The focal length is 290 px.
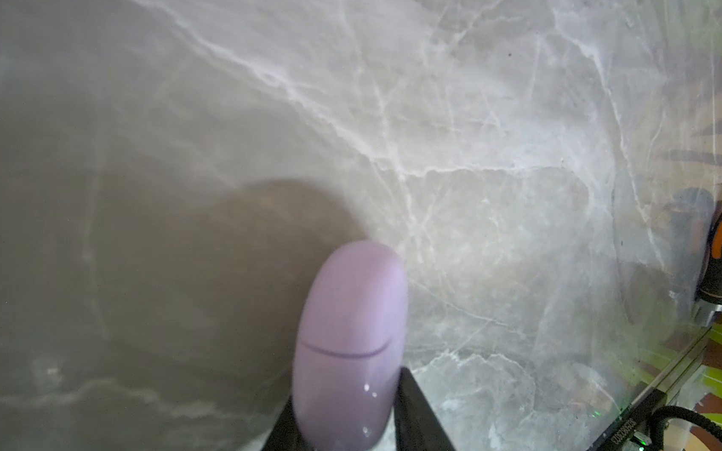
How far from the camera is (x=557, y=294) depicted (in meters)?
0.176

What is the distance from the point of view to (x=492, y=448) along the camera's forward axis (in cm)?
17.1

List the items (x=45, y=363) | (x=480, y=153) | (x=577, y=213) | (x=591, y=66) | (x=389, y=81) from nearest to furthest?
1. (x=45, y=363)
2. (x=389, y=81)
3. (x=480, y=153)
4. (x=591, y=66)
5. (x=577, y=213)

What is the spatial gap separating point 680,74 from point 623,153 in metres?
0.084

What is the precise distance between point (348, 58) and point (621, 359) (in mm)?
334

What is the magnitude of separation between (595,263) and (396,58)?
0.628ft

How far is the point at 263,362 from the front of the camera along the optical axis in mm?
88

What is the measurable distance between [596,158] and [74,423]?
0.241 meters

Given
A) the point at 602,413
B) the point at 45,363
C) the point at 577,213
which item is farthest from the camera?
the point at 602,413

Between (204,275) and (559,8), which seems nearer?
(204,275)

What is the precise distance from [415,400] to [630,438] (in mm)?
348

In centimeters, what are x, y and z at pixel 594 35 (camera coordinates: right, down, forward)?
(11.5, -8.8, 14.4)

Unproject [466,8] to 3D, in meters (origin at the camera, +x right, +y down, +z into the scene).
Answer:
(0.037, -0.071, 0.101)

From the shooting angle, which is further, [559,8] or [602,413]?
[602,413]

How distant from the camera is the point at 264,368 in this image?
0.088 m

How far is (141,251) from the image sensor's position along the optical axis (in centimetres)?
6.7

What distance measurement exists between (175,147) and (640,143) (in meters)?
0.264

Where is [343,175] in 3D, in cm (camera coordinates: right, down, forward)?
(-0.6, -1.4, 8.9)

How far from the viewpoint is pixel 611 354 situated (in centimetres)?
24.4

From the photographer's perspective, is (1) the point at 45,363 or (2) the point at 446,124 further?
(2) the point at 446,124

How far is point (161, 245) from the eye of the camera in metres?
0.068

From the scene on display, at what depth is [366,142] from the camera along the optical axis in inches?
3.59

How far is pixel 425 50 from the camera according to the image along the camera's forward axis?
0.314 ft
